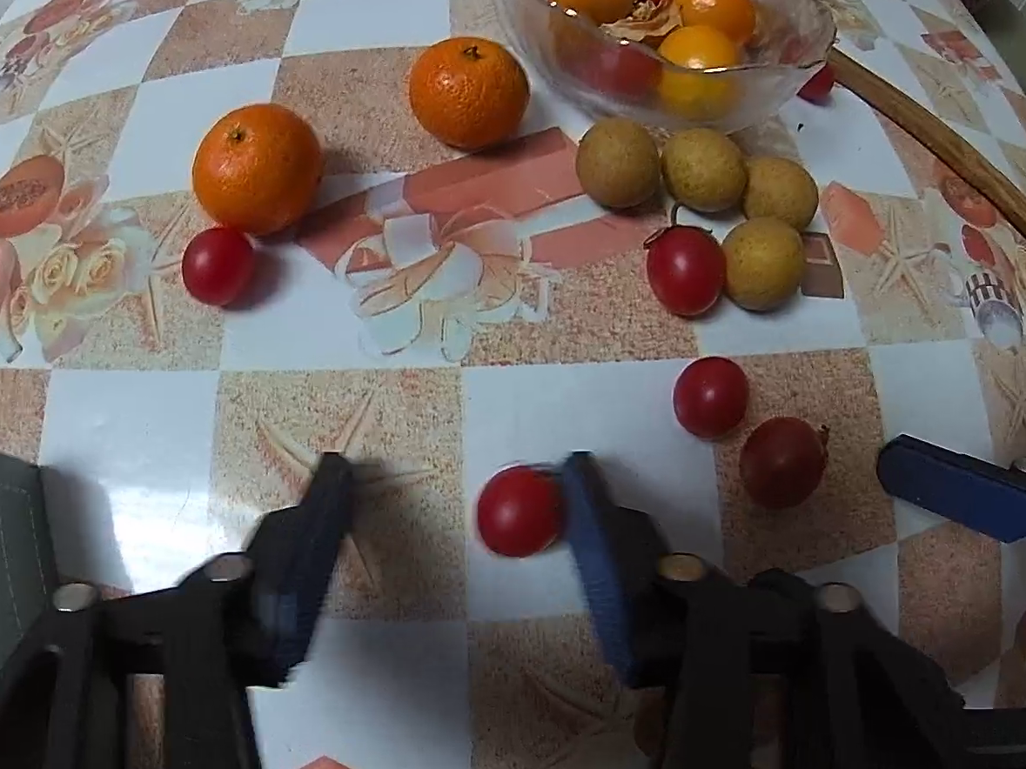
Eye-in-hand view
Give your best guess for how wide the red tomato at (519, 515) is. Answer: about 18 mm
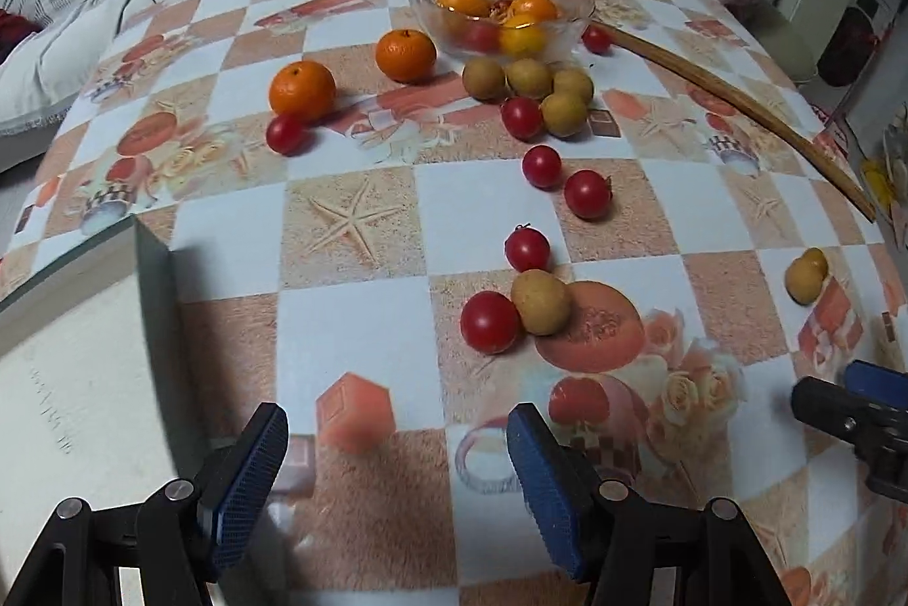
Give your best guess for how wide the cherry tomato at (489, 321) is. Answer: about 23 mm
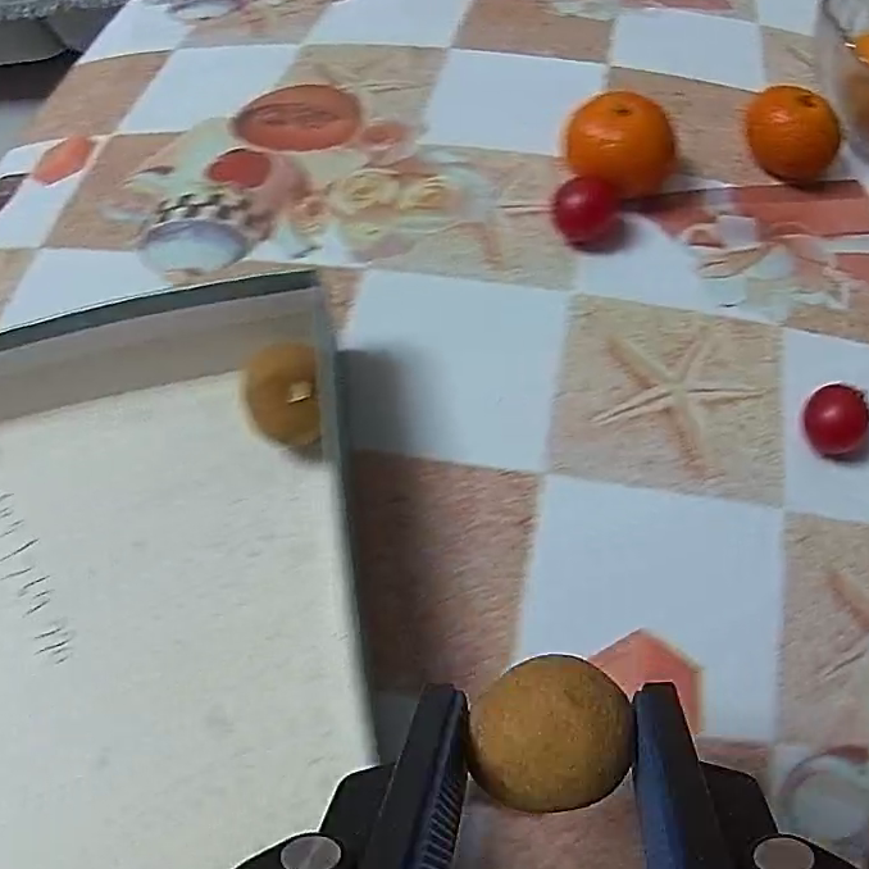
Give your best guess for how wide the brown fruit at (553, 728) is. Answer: about 23 mm
